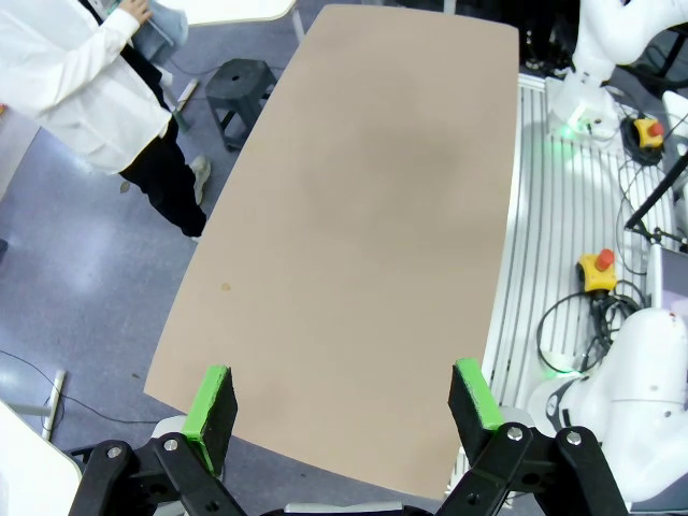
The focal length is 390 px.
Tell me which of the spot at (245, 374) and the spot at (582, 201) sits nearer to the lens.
the spot at (245, 374)
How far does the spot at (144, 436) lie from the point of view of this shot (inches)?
59.9 inches
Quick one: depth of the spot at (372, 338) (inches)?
26.4 inches
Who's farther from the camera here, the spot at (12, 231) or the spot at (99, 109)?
the spot at (12, 231)
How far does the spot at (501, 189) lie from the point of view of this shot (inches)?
29.0 inches
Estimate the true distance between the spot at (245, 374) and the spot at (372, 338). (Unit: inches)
9.4 inches
